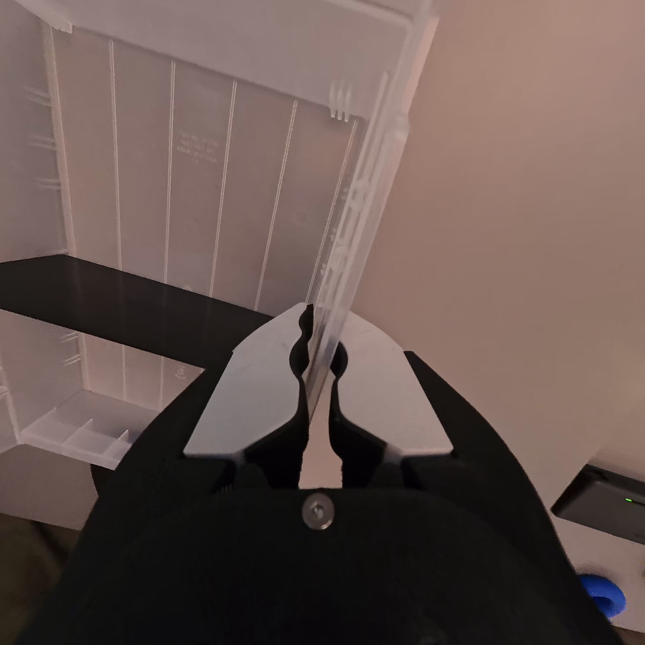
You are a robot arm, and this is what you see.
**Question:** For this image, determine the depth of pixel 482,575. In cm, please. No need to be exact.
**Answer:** Somewhere near 4 centimetres.

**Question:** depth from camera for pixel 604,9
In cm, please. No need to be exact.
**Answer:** Roughly 12 centimetres.

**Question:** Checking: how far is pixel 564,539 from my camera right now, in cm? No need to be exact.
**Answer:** Depth: 30 centimetres.

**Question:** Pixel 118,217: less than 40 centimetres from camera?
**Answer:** Yes

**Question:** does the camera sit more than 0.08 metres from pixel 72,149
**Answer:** Yes

